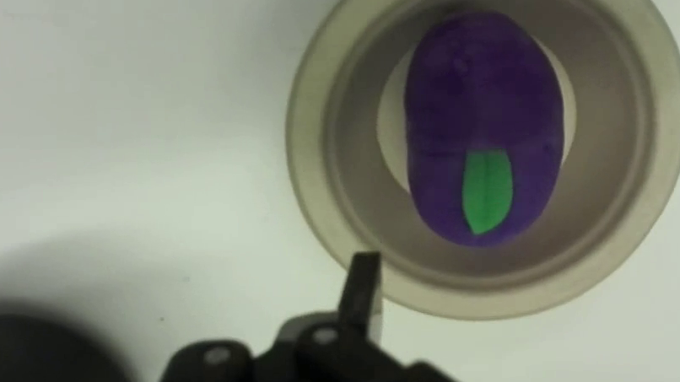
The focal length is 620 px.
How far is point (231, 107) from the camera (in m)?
0.266
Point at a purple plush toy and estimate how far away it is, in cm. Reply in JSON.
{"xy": [483, 87], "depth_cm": 20.2}
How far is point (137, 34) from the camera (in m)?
0.253
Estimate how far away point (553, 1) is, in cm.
23.4
